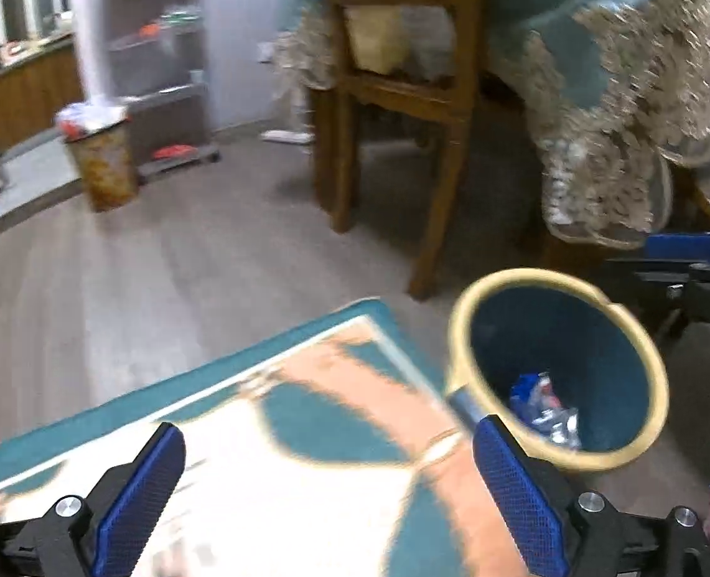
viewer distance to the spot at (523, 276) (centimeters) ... 43.1
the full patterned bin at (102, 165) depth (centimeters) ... 100.3
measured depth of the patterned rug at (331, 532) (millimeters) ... 244
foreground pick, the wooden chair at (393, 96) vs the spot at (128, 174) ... wooden chair at (393, 96)
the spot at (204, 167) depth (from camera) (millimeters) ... 1334
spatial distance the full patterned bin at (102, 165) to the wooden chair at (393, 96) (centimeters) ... 95.7
